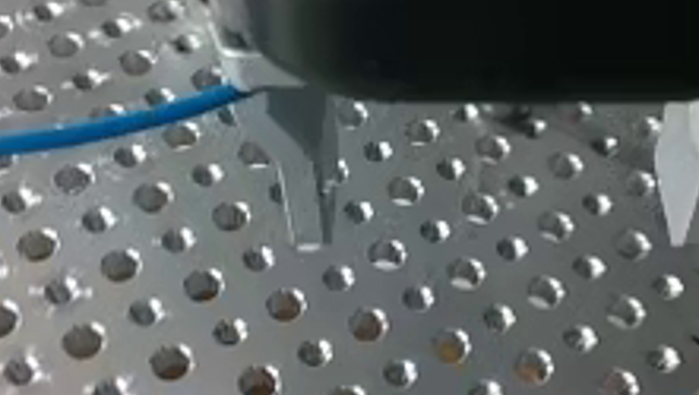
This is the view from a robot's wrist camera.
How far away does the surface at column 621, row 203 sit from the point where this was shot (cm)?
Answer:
I'd say 24.9cm.
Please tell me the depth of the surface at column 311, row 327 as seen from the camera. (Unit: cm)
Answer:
I'd say 22.6cm.
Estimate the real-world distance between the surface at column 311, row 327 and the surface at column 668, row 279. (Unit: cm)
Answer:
Around 9.1cm.
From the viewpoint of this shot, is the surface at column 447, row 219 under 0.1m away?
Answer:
no
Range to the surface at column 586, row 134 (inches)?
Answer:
Maybe 10.3in.
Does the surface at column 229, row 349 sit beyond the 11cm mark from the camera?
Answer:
yes
